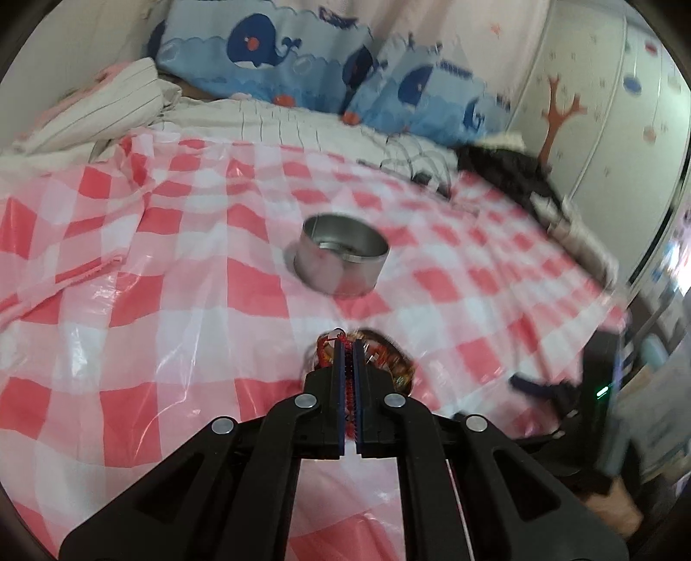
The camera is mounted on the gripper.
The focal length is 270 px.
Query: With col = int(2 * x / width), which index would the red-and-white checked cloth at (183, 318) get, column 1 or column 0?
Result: Column 0
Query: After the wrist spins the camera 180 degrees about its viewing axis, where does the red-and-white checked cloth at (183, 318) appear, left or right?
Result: Right
